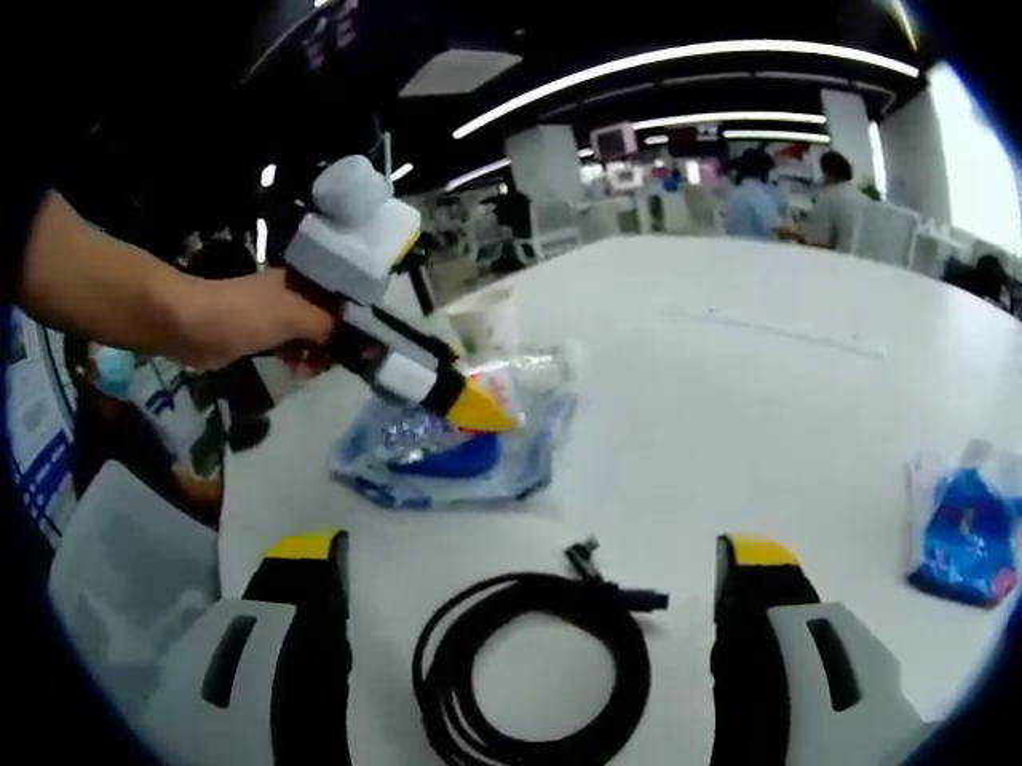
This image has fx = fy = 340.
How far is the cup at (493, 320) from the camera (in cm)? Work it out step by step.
Physical size ≈ 6.0 cm
Edges: (456, 331), (516, 314)
Apparent size = √((516 − 456)² + (331 − 314)²) = 62 px
Depth = focal length × physical size ÷ apparent size = 340 × 6.0 ÷ 62 = 32.9 cm
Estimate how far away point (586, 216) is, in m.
3.21
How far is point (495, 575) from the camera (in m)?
0.16
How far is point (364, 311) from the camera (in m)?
0.17
